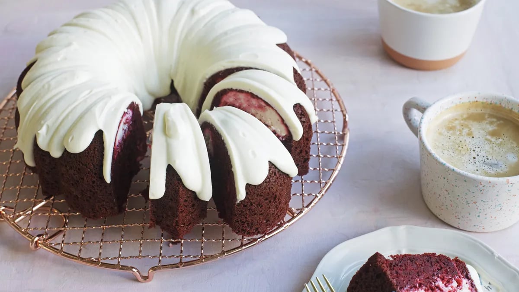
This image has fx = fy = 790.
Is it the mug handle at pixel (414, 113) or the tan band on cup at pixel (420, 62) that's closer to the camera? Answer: the mug handle
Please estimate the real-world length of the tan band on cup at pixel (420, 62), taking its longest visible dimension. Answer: 64 mm
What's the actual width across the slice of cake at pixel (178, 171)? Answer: 42 mm
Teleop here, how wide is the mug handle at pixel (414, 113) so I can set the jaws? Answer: 16 mm
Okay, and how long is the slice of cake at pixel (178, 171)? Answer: 93 mm
